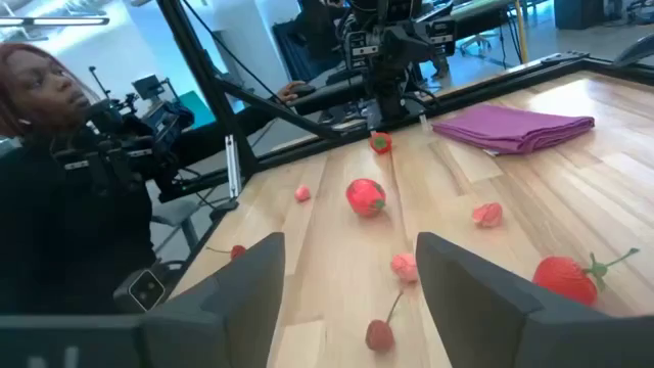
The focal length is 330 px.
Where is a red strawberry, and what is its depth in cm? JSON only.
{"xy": [364, 193], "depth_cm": 43.0}
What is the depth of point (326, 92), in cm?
110.8
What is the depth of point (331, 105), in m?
1.129
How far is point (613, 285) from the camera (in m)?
0.243
